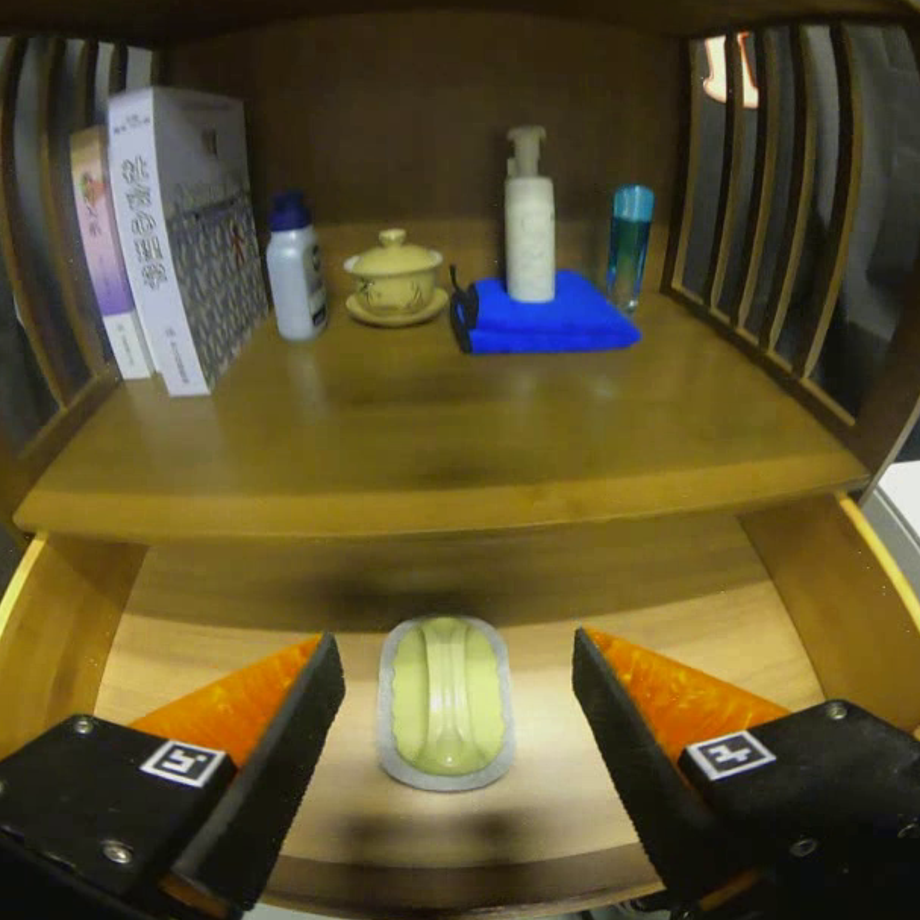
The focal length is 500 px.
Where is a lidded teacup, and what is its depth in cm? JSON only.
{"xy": [394, 275], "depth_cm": 35.6}
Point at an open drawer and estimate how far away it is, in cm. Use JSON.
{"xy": [831, 596], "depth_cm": 23.3}
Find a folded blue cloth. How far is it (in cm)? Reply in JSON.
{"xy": [550, 319], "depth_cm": 36.3}
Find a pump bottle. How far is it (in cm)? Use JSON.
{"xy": [529, 220], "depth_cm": 37.1}
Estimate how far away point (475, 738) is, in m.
0.202
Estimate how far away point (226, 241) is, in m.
0.334
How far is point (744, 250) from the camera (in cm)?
33.6
